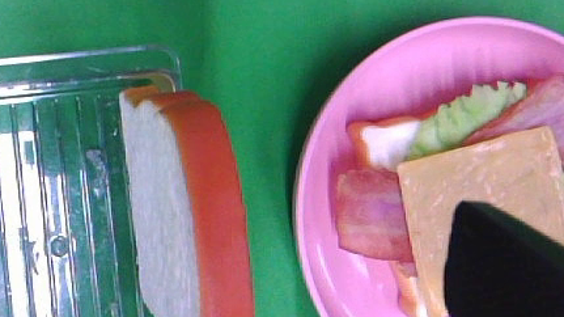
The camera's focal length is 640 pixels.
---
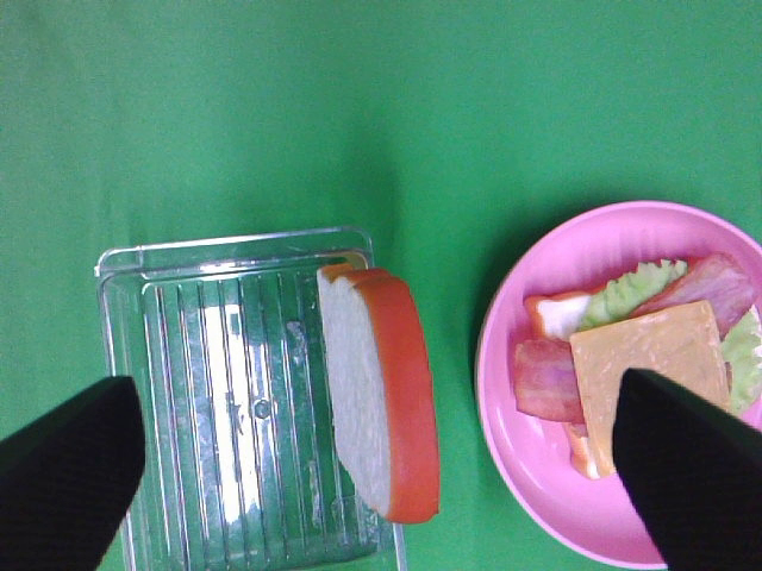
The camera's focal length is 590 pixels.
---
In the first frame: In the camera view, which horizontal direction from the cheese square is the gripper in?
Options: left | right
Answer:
left
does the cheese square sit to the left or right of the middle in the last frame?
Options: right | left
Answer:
right
